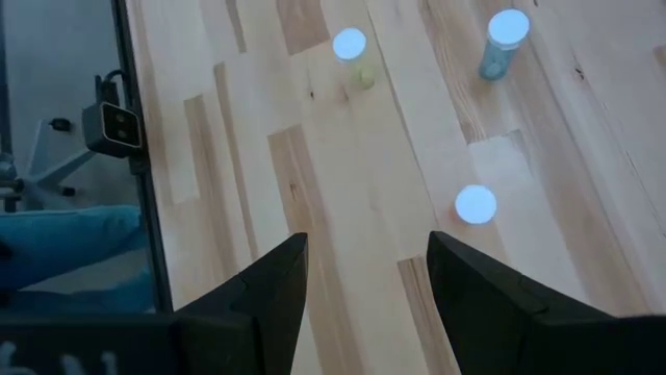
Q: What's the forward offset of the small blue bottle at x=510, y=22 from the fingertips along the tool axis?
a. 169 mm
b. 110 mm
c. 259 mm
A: a
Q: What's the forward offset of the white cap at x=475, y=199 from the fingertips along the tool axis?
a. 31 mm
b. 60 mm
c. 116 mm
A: c
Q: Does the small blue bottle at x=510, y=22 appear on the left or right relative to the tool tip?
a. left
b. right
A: b
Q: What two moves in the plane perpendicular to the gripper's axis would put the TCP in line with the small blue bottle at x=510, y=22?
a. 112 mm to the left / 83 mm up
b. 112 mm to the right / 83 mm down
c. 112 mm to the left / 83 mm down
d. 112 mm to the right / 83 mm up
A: d
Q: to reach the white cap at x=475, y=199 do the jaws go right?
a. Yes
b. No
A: a
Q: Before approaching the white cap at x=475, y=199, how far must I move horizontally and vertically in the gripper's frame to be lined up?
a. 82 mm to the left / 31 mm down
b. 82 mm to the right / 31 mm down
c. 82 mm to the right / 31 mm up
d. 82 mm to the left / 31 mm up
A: b
